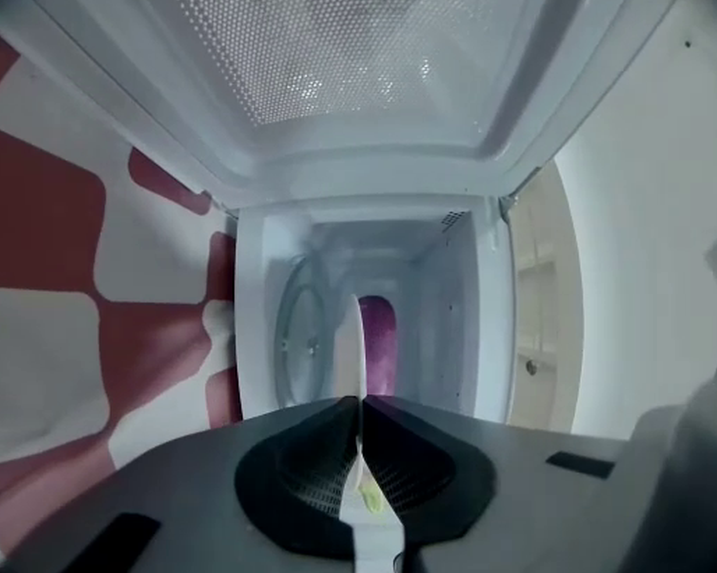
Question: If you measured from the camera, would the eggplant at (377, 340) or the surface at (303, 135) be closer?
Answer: The nearer one is the surface at (303, 135).

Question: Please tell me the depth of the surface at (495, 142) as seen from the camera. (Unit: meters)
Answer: It's 0.096 m away.

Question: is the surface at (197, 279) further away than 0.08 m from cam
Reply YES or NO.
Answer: YES

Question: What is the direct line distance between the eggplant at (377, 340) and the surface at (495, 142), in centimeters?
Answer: Approximately 15.0 cm.

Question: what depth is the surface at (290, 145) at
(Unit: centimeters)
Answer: Roughly 10.9 cm.

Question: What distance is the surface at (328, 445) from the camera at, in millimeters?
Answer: The camera is 75 mm from the surface at (328, 445).

